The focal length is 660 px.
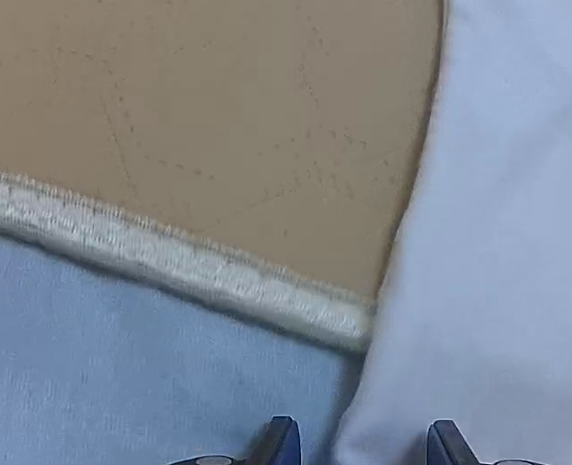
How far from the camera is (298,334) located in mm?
173

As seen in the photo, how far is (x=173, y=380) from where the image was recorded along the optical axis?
16.1 cm

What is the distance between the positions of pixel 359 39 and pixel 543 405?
0.448 ft

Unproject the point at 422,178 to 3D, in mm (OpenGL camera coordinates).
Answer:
(41, 17, -198)

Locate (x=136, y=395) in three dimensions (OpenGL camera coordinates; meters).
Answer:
(-0.037, -0.039, -0.158)

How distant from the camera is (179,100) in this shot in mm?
200

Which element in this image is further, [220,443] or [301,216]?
[301,216]

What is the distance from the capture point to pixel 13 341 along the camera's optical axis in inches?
6.13

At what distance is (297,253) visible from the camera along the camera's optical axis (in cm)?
18.6

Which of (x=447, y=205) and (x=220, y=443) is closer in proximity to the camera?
(x=220, y=443)

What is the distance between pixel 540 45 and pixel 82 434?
206 mm

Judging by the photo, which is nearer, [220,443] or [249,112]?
[220,443]

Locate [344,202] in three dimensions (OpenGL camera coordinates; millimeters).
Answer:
(17, 9, -197)

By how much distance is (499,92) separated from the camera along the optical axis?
0.218 meters

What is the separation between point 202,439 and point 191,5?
0.142m

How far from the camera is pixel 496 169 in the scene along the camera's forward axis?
0.205m

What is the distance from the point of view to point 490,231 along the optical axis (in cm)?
19.5

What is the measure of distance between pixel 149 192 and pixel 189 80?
0.139ft

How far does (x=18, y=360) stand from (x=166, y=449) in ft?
0.142

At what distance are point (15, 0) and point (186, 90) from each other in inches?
2.84

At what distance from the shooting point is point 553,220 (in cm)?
20.3
